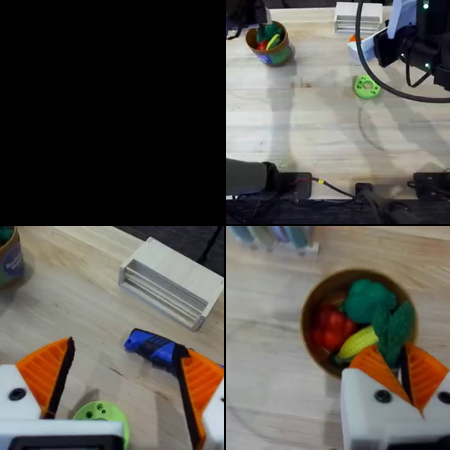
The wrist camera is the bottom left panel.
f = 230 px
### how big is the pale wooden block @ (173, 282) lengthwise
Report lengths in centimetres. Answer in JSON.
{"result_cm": 18.1}

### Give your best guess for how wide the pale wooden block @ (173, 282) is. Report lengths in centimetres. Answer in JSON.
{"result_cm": 11.8}

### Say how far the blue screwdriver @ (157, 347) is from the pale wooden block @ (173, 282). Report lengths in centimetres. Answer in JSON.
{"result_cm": 13.3}

